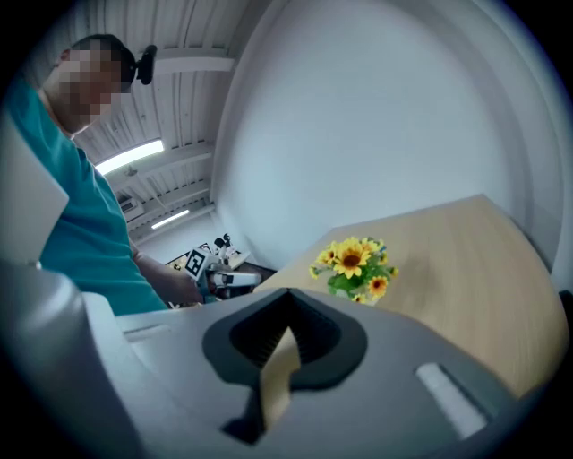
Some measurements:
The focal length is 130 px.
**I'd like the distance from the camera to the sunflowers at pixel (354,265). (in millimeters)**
253

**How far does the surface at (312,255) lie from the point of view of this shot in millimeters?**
759

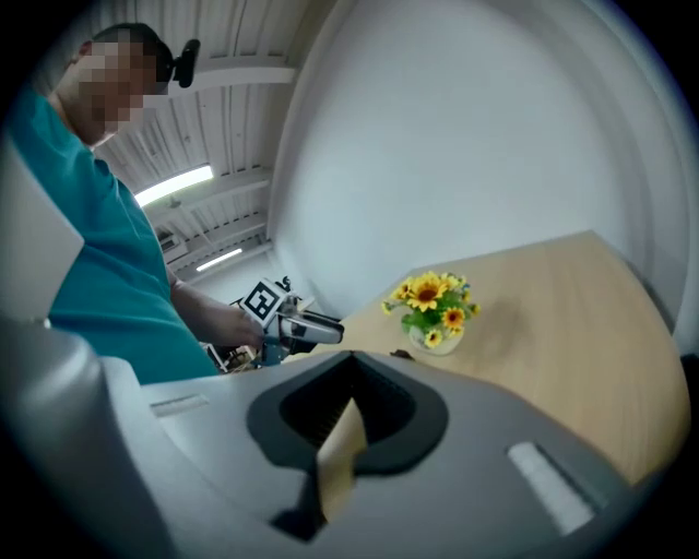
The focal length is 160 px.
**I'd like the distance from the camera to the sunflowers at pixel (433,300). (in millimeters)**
275

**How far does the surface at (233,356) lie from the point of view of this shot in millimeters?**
3119

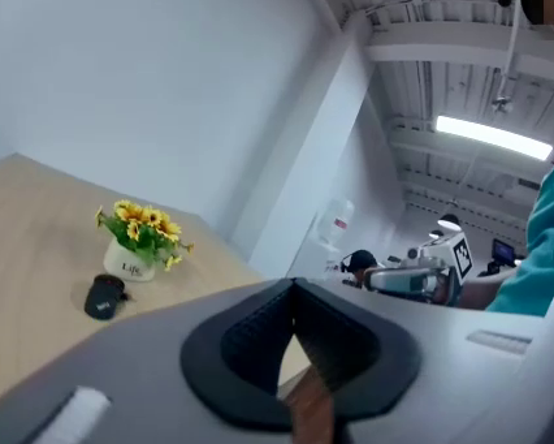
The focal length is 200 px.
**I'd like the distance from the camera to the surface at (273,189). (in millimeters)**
1297

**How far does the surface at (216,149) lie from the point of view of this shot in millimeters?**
1078

